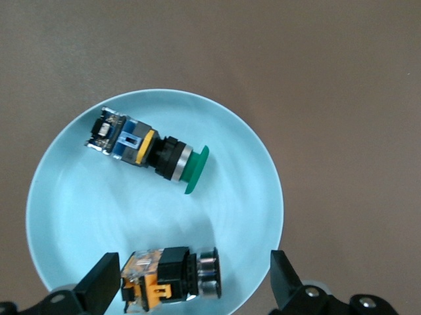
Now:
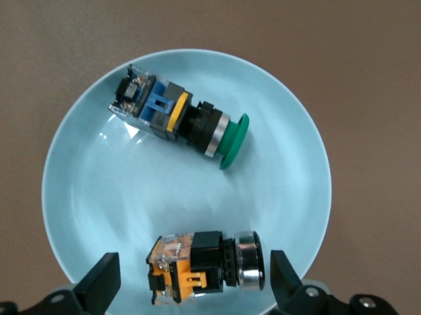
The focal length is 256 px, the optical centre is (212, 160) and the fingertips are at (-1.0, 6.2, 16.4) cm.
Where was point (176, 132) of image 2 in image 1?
[145, 164]
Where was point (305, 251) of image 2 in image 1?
[263, 262]
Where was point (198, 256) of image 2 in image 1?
[164, 270]
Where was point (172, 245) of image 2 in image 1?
[143, 260]
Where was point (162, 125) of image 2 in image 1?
[131, 159]
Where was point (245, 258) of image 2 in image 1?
[205, 271]
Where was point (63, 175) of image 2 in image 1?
[46, 200]
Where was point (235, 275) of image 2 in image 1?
[196, 286]
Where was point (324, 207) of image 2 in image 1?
[278, 223]
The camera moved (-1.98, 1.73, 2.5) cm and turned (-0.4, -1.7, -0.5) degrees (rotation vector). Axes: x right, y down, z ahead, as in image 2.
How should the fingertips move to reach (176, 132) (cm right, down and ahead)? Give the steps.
Match in image 1: (145, 164)
Lens distortion: small
Without the rotation = (145, 164) rotated by (0.4, 1.7, 0.5) degrees = (153, 162)
Shift in y = 162 - 132 = 30 px
Pixels from centre = 162 - 160 = 2 px
Depth = (focal length × move down - pixels from centre × move ahead) / shift = (256 × 1.73 - 2 × 2.5) / 30 = (442.88 - 5) / 30 = 437.88 / 30 = 14.6 cm
Right of the camera = (x - centre x) × depth / focal length = (176 - 212) × 14.6 / 256 = -2.1 cm
Down from the camera = (y - centre y) × depth / focal length = (132 - 160) × 14.6 / 256 = -1.6 cm
From the fingertips = (right, down, depth) - fingertips = (-2.1, -1.6, 14.6) - (-1.0, 6.2, 16.4) = (-1.1, -7.8, -1.8) cm
Between the fingers? no
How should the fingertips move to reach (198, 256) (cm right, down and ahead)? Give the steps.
Match in image 1: (164, 270)
Lens distortion: small
Without the rotation = (164, 270) rotated by (0.4, 1.7, 0.5) degrees = (171, 267)
Shift in x = 171 - 198 = -27 px
Pixels from centre = 171 - 212 = -41 px
Depth = (focal length × move right - pixels from centre × move ahead) / shift = (256 × (-1.98) - (-41) × 2.5) / (-27) = (-506.88 - (-102.5)) / (-27) = -404.38 / (-27) = 15.0 cm
Right of the camera = (x - centre x) × depth / focal length = (198 - 212) × 15.0 / 256 = -0.8 cm
Down from the camera = (y - centre y) × depth / focal length = (256 - 160) × 15.0 / 256 = 5.6 cm
From the fingertips = (right, down, depth) - fingertips = (-0.8, 5.6, 15.0) - (-1.0, 6.2, 16.4) = (0.2, -0.6, -1.4) cm
Between the fingers? yes
